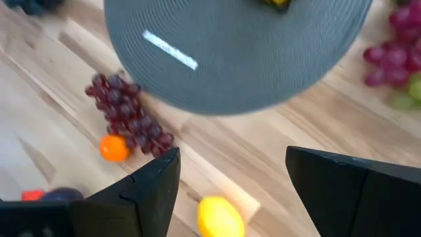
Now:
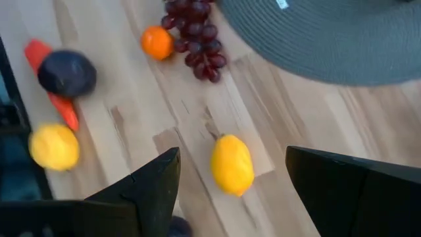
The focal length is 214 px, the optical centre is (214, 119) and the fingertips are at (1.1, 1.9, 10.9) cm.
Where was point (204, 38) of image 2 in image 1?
[145, 128]
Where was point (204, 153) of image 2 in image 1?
[192, 217]
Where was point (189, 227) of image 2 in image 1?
out of view
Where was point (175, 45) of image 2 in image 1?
[128, 144]
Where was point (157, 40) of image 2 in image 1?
[112, 147]
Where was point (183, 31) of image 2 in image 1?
[127, 130]
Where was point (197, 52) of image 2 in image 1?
[144, 142]
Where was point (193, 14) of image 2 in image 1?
[126, 116]
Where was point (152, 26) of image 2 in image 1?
[103, 138]
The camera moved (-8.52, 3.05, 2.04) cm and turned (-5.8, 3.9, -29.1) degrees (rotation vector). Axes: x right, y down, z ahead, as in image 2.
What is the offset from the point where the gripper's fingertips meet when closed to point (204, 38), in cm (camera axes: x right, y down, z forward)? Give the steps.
Same point in image 1: (145, 128)
Lens distortion: small
With the camera's turn undone = (145, 128) rotated by (5.8, -3.9, 29.1) degrees = (138, 68)
Shift in x = 138 - 204 = -66 px
Pixels from centre = 138 - 214 = -76 px
Depth = (focal length * move right - pixels from centre * move ahead) / shift = (214 * (-8.52) - (-76) * 2.04) / (-66) = (-1823.28 - (-155.04)) / (-66) = -1668.24 / (-66) = 25.3 cm
Right of the camera = (x - centre x) * depth / focal length = (204 - 214) * 25.3 / 214 = -1.2 cm
Down from the camera = (y - centre y) * depth / focal length = (38 - 119) * 25.3 / 214 = -9.6 cm
From the fingertips = (right, down, depth) - fingertips = (-1.2, -9.6, 25.3) - (1.1, 1.9, 10.9) = (-2.3, -11.5, 14.4) cm
Would closing now pinch that exact spot? no
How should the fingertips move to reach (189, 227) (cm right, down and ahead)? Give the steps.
Same point in image 1: out of view, so can't triangulate
Depth by eye: about 26.7 cm
Right of the camera = (x - centre x) * depth / focal length = (189 - 214) * 26.7 / 214 = -3.1 cm
Down from the camera = (y - centre y) * depth / focal length = (227 - 119) * 26.7 / 214 = 13.5 cm
From the fingertips = (right, down, depth) - fingertips = (-3.1, 13.5, 26.7) - (1.1, 1.9, 10.9) = (-4.2, 11.6, 15.8) cm
Would closing now pinch that exact spot? no
